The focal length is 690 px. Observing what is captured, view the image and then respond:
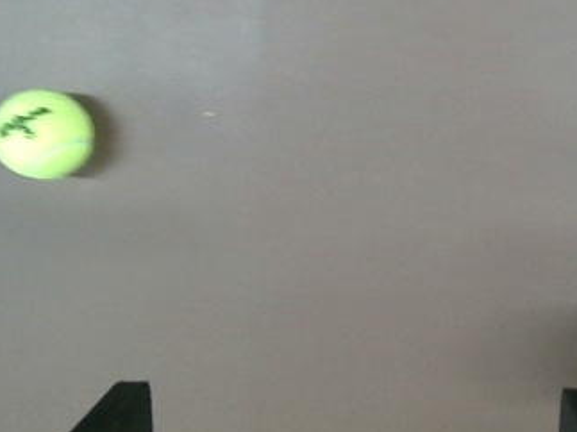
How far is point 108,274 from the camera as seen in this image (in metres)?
0.612

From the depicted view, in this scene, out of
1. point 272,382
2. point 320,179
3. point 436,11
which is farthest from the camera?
point 272,382

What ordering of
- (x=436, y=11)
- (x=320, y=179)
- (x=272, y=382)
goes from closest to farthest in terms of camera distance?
(x=436, y=11) < (x=320, y=179) < (x=272, y=382)

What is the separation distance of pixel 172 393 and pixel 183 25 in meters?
0.307

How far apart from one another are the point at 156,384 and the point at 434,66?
0.355 meters

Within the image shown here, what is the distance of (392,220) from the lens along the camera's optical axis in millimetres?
557

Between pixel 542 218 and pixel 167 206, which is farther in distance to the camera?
pixel 167 206

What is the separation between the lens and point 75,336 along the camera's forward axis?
0.628 metres

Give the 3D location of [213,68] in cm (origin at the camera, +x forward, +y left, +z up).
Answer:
(56.2, 5.8, 11.8)

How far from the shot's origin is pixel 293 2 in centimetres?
53.9

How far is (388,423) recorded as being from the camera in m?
0.590

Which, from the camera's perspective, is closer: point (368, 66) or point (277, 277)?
point (368, 66)

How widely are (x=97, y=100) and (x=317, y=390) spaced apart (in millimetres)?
299

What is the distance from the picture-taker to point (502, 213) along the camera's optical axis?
1.765 feet

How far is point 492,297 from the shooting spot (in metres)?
0.552

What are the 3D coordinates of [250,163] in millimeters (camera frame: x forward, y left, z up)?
(570, 29, 43)

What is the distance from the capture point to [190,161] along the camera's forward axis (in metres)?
0.580

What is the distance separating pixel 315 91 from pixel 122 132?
0.162m

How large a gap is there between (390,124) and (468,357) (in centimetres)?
20.4

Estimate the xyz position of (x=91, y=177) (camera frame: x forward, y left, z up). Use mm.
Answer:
(599, 158, 33)

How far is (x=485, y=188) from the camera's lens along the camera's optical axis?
537mm

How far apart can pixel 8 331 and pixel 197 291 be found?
16.9cm
